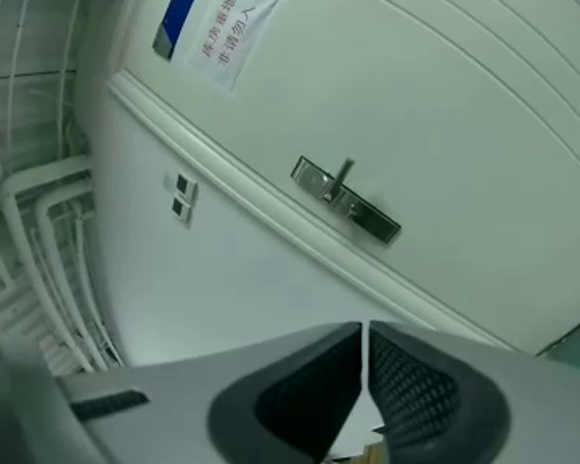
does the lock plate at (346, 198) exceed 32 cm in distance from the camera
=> Yes.
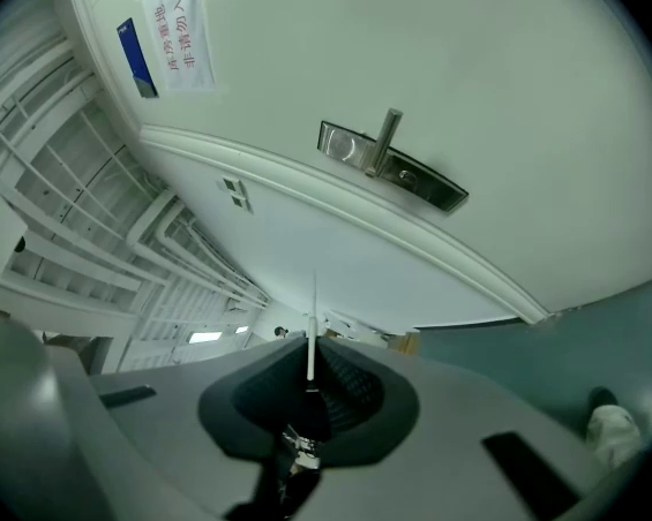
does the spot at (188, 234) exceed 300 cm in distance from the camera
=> No.
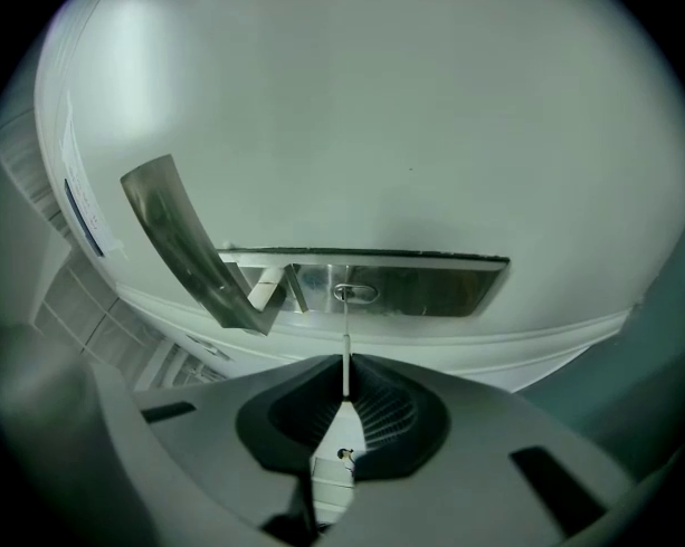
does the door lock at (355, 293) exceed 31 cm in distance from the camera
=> No.
